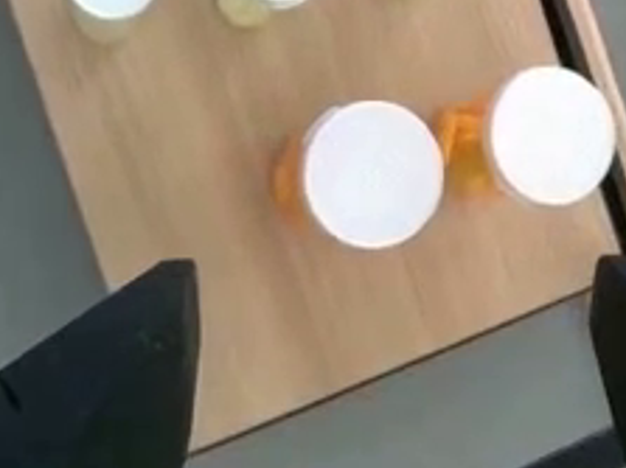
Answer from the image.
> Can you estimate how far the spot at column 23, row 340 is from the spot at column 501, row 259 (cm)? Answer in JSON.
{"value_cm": 18.9}
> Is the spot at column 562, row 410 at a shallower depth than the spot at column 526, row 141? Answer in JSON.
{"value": false}
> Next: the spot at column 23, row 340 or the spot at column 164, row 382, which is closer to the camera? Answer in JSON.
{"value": "spot at column 164, row 382"}
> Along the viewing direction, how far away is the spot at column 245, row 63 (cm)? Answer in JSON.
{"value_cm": 33.5}
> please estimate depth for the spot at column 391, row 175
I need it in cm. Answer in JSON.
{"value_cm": 27.9}
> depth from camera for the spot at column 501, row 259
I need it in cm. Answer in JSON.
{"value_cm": 36.1}
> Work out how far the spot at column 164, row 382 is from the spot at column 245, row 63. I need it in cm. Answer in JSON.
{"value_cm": 25.6}
